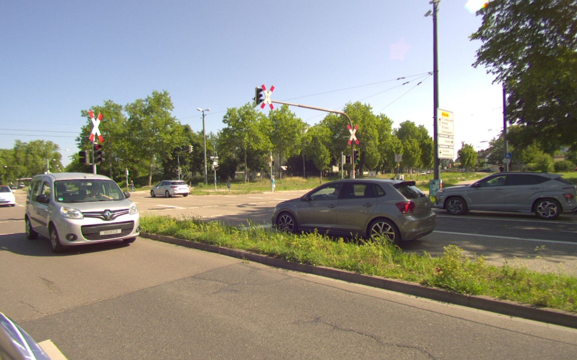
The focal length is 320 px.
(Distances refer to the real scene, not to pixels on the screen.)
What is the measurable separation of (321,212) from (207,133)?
55427 millimetres

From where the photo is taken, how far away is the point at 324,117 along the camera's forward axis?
74.6 metres

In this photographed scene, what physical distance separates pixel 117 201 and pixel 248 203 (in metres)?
10.3

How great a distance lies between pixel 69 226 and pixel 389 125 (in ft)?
236

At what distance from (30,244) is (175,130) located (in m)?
44.8

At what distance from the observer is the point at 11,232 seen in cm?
952

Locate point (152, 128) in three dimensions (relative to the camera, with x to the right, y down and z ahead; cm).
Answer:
(-2294, -838, 5294)

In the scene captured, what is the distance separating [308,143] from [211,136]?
805 inches

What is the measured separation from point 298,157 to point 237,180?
64.4 ft

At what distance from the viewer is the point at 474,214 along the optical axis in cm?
1187

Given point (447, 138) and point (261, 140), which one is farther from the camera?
point (261, 140)

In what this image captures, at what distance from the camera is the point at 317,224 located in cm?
763

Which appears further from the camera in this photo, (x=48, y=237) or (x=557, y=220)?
(x=557, y=220)

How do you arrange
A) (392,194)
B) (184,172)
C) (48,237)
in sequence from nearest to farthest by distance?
(392,194), (48,237), (184,172)

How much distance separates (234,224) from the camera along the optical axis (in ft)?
34.4

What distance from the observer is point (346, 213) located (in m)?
7.06

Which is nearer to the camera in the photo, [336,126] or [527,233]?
[527,233]

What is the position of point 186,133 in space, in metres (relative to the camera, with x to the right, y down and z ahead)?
(-18.04, -8.01, 55.77)

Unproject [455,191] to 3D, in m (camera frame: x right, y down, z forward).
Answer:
(6.40, 0.41, 12.63)

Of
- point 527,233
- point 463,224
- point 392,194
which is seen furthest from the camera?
point 463,224

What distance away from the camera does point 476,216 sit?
1158cm

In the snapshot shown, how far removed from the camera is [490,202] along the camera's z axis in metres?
11.9

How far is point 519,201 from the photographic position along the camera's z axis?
1113cm
